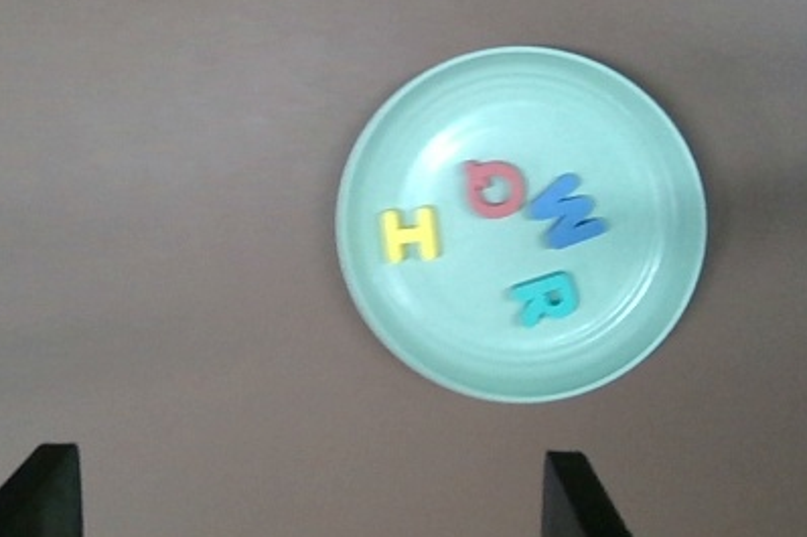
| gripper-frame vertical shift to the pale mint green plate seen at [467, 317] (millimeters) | 38 down |
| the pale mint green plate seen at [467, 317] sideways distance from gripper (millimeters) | 71 to the right |
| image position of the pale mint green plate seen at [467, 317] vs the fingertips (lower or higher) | higher |
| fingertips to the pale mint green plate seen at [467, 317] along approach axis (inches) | 11.8 |
